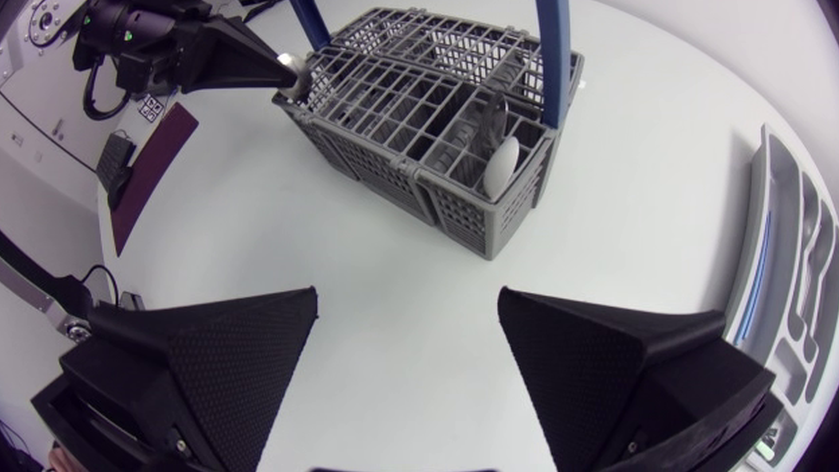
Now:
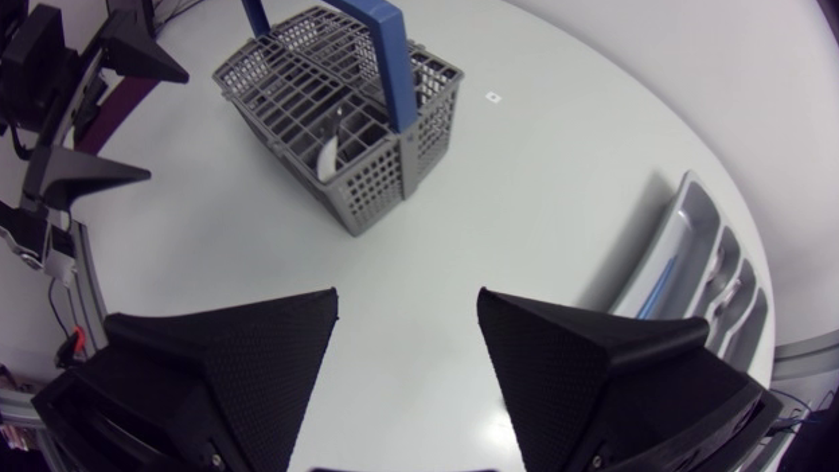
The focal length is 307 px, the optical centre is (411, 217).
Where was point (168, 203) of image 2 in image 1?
[238, 257]
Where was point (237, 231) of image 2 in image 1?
[336, 277]
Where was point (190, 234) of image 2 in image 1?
[274, 289]
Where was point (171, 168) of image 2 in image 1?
[233, 217]
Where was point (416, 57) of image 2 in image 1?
[525, 43]
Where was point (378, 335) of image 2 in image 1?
hidden
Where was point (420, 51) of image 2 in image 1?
[526, 37]
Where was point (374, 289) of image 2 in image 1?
hidden
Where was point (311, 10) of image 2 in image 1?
[371, 12]
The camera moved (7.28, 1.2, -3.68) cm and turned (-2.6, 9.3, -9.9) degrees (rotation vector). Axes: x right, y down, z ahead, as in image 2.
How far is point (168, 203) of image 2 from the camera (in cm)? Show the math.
In image 1: (238, 257)
Lens distortion: too large to triangulate
Depth by eye ≈ 32.8 cm
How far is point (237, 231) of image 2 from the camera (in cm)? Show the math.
In image 1: (336, 277)
Lens distortion: too large to triangulate
Depth by eye ≈ 31.0 cm
